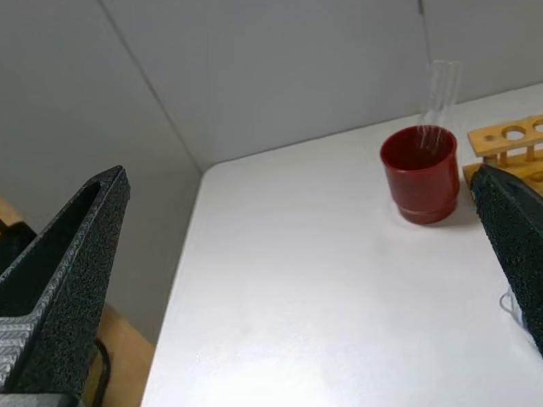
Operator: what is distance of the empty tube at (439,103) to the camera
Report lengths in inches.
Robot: 25.6 in
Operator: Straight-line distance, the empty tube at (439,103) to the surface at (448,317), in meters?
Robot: 0.346 m
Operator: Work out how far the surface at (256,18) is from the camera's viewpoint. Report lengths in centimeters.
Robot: 59.8 cm
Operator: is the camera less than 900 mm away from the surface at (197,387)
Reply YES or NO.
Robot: YES
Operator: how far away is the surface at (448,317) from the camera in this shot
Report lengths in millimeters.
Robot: 435 mm
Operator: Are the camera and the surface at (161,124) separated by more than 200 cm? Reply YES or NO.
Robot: NO
